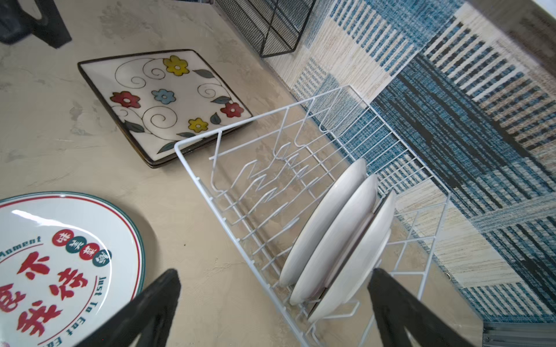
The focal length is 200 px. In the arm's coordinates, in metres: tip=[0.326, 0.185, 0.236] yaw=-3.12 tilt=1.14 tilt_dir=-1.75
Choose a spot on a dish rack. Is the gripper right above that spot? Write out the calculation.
Dish rack: pixel (300, 143)
Spot straight below the gripper: (208, 310)
Offset right in the picture ≈ 0.156 m
Offset up in the picture ≈ 0.333 m
Picture right, in the arm's axes = (cos(yaw), sin(yaw)) = (cos(-3.12), sin(-3.12)) = (-1.000, -0.022)
Picture up, in the arm's axes = (-sin(yaw), cos(yaw)) = (0.022, -1.000)
Move = offset right · picture right + offset up · picture up = 0.156 · (-1.000, -0.022) + 0.333 · (0.022, -1.000) = (-0.149, -0.336) m
New position = tip + move = (0.326, 0.185) + (-0.149, -0.336) = (0.177, -0.151) m
Distance to move = √((-0.149)² + (-0.336)²) = 0.368 m
Lined up (within 0.02 m)? 0.368 ≥ 0.02, so no
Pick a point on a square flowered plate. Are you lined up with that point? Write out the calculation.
Square flowered plate: pixel (166, 99)
Spot straight below the gripper: (208, 310)
Offset right in the picture ≈ -0.142 m
Offset up in the picture ≈ 0.295 m
Picture right, in the arm's axes = (cos(yaw), sin(yaw)) = (cos(-3.12), sin(-3.12)) = (-1.000, -0.022)
Picture up, in the arm's axes = (-sin(yaw), cos(yaw)) = (0.022, -1.000)
Move = offset right · picture right + offset up · picture up = -0.142 · (-1.000, -0.022) + 0.295 · (0.022, -1.000) = (0.148, -0.292) m
New position = tip + move = (0.326, 0.185) + (0.148, -0.292) = (0.474, -0.107) m
Distance to move = √(0.148² + (-0.292)²) = 0.327 m
Lined up (within 0.02 m)? 0.327 ≥ 0.02, so no
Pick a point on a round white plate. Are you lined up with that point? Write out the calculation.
Round white plate: pixel (356, 211)
Spot straight below the gripper: (208, 310)
Offset right in the picture ≈ 0.112 m
Offset up in the picture ≈ 0.078 m
Picture right, in the arm's axes = (cos(yaw), sin(yaw)) = (cos(-3.12), sin(-3.12)) = (-1.000, -0.022)
Picture up, in the arm's axes = (-sin(yaw), cos(yaw)) = (0.022, -1.000)
Move = offset right · picture right + offset up · picture up = 0.112 · (-1.000, -0.022) + 0.078 · (0.022, -1.000) = (-0.110, -0.080) m
New position = tip + move = (0.326, 0.185) + (-0.110, -0.080) = (0.216, 0.105) m
Distance to move = √((-0.110)² + (-0.080)²) = 0.136 m
Lined up (within 0.02 m)? 0.136 ≥ 0.02, so no
